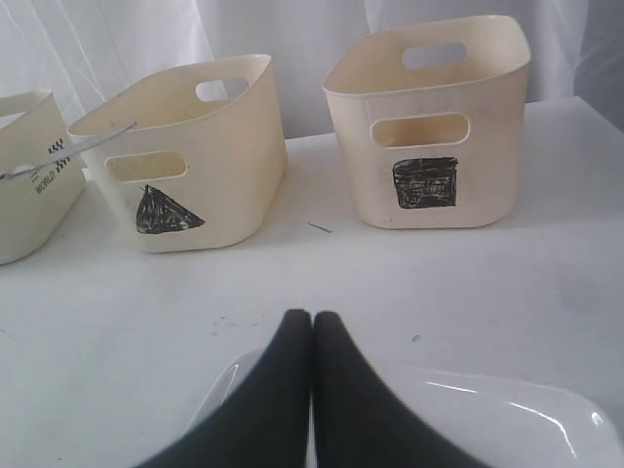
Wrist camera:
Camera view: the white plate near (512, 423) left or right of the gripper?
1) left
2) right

2

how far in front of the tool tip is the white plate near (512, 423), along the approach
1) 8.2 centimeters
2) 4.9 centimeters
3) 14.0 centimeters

3

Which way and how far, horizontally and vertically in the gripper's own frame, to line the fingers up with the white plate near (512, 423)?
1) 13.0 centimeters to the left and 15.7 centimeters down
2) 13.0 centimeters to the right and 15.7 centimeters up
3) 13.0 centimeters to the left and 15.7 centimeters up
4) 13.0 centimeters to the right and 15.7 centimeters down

4

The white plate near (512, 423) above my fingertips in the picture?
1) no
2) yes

1

